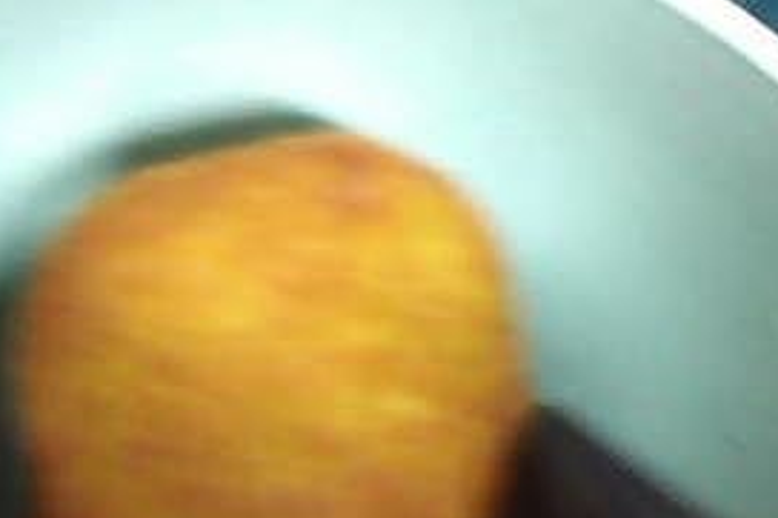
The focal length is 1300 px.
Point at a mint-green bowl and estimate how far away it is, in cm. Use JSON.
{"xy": [759, 279], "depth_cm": 12.5}
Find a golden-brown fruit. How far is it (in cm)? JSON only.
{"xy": [273, 310], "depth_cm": 10.8}
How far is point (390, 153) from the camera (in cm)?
12.4
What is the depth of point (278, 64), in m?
0.14
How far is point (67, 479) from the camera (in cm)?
10.9
